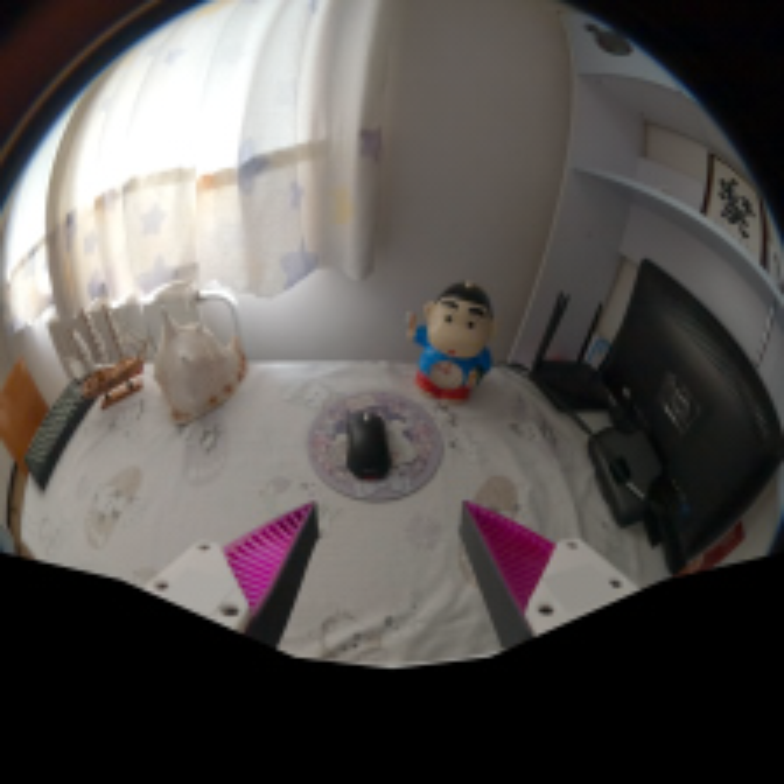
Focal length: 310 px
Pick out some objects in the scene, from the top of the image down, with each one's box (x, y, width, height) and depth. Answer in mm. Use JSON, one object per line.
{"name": "cartoon boy figurine", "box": [406, 280, 88, 122], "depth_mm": 479}
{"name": "round mouse pad", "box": [308, 392, 136, 108], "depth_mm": 507}
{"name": "black computer mouse", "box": [346, 410, 46, 70], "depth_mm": 457}

